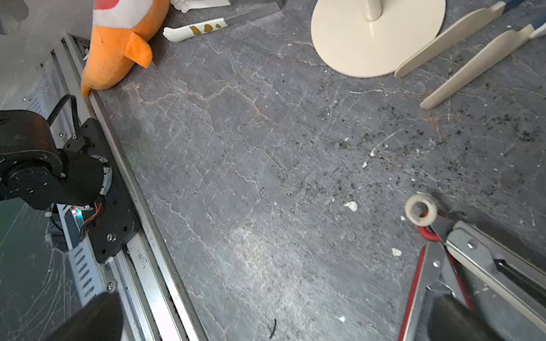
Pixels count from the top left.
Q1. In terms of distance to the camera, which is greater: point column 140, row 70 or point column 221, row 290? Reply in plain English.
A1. Point column 140, row 70 sits farther back.

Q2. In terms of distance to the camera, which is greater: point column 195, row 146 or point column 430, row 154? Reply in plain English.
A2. Point column 195, row 146 sits farther back.

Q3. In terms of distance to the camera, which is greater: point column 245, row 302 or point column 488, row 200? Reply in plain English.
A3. Point column 245, row 302 sits farther back.

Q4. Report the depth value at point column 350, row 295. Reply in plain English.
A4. About 29.3 cm from the camera.

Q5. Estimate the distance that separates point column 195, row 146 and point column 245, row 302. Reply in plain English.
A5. About 17.6 cm apart.

